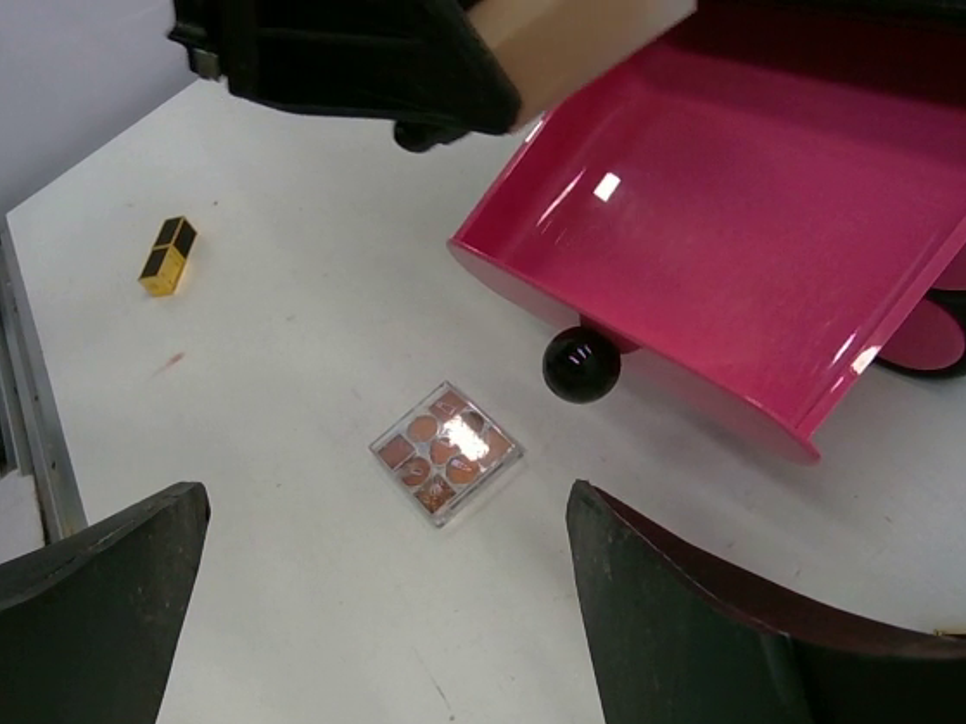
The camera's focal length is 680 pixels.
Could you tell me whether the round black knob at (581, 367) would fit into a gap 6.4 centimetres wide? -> Yes
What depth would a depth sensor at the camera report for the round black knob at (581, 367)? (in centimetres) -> Around 26.1 centimetres
